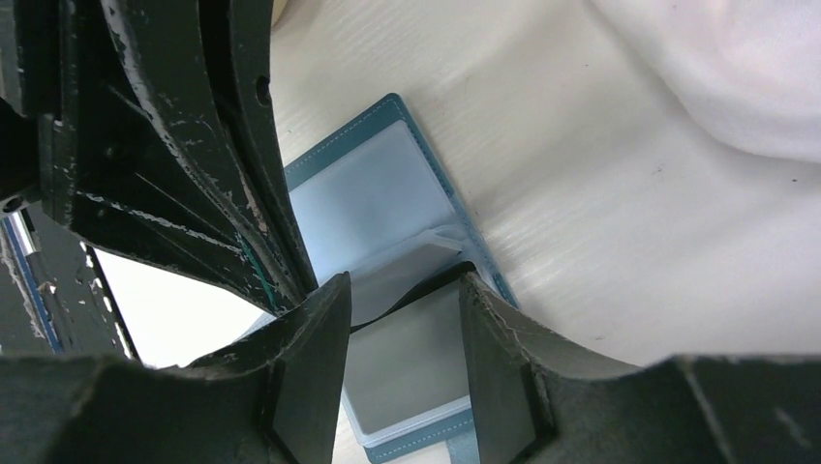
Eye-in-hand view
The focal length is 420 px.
**If the gripper's lateral error is its position minus the white cloth mound's, with rightward positive in the camera view, is that error positive or negative?**
Negative

**If the image were rotated a full 360 degrees, which side would the white cloth mound be on, left or right?**
Right

